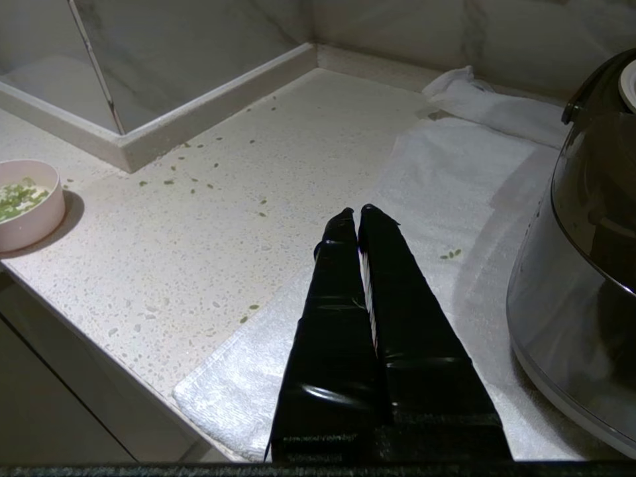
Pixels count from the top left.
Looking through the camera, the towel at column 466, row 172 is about 0.514 m away.
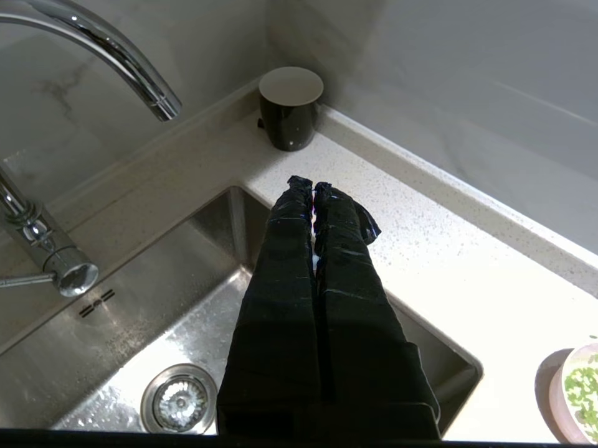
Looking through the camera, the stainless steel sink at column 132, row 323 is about 0.573 m away.
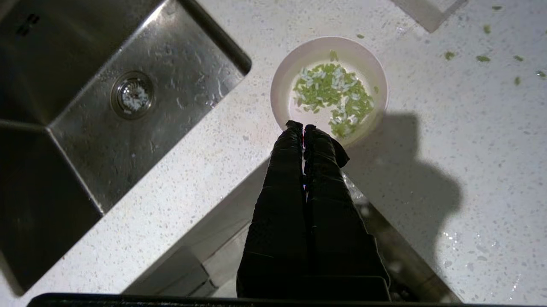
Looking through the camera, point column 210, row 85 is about 0.604 m away.
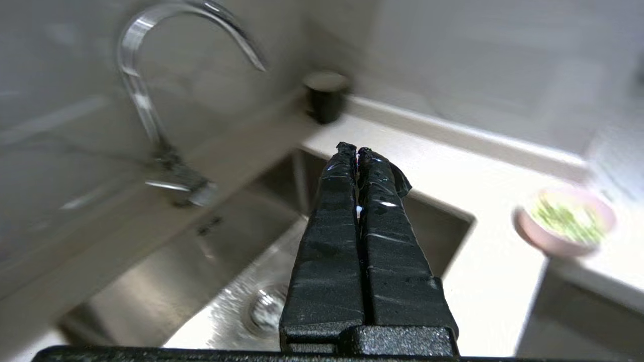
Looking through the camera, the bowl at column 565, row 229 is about 0.466 m away.
